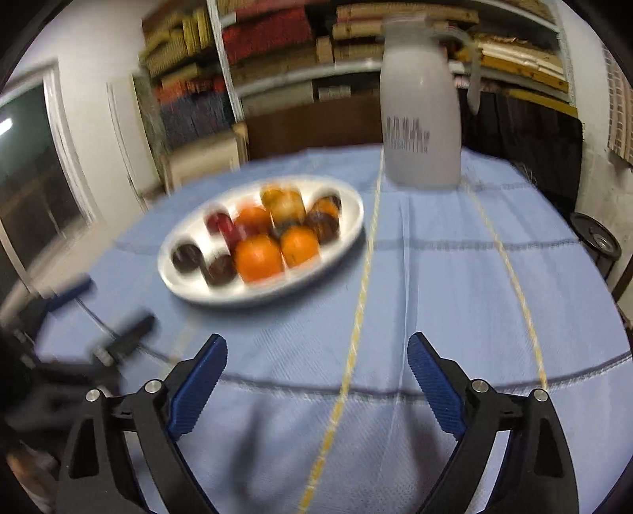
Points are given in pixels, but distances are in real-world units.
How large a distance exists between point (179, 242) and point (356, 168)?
37.2 cm

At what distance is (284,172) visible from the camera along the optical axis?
0.537 meters

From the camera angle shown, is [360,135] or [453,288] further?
[360,135]

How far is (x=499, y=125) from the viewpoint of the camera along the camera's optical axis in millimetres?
1503

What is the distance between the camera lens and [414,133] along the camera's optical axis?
0.982 ft

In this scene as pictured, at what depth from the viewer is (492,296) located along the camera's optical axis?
0.182 meters

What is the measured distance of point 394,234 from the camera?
27.9 cm

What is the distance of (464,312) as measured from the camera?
179mm

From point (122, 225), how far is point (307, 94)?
126.0cm

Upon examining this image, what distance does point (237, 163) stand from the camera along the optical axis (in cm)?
115.5

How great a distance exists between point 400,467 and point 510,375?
0.103 meters

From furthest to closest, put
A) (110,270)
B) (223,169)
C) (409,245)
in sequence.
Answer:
(223,169)
(110,270)
(409,245)

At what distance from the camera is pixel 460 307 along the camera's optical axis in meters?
0.184

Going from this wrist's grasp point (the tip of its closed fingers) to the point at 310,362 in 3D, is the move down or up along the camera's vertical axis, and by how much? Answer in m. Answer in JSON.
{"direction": "down", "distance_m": 0.034}

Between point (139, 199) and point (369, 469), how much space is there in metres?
1.650

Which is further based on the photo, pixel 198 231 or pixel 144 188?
pixel 144 188

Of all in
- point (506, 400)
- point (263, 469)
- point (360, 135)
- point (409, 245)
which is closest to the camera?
point (506, 400)

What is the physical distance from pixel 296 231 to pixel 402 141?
9.25 inches

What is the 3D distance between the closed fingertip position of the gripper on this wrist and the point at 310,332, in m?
0.070

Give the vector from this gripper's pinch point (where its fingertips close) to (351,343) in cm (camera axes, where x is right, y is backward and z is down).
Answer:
(2.5, -5.3, 2.1)

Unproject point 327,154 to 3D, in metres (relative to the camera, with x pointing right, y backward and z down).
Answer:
(0.024, -0.588, -0.301)

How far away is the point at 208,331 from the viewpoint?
215 millimetres

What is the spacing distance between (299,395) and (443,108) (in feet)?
1.293

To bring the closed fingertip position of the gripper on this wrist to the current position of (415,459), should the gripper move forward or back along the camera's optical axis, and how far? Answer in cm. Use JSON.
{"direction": "back", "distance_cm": 2.4}

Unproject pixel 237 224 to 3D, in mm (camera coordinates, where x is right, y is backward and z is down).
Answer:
(-99, -284, -55)

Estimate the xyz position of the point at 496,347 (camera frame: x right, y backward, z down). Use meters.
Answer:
(0.139, -0.145, 0.061)
